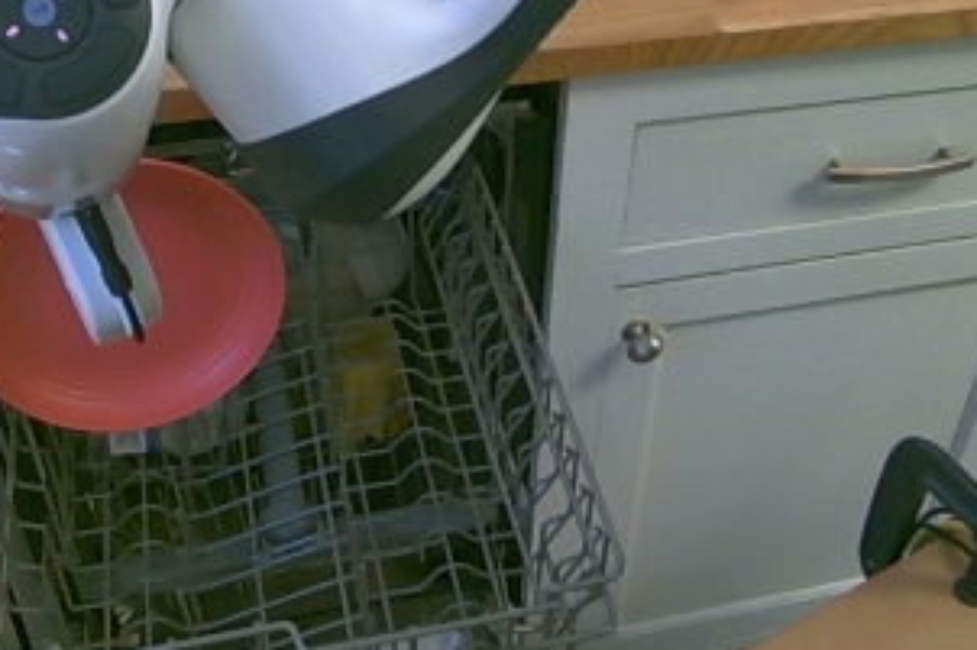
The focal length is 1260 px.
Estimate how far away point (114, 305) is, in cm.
56.3
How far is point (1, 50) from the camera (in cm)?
40.2
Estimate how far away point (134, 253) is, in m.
0.575
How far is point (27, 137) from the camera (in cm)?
42.3
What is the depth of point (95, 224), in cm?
55.5
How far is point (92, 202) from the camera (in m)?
0.558
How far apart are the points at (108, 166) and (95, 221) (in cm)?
4.5
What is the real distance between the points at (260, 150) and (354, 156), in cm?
4.1
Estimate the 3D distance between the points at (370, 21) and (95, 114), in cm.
10.8
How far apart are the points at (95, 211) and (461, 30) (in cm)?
19.6
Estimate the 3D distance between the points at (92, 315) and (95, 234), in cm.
4.3
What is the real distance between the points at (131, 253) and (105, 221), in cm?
1.9
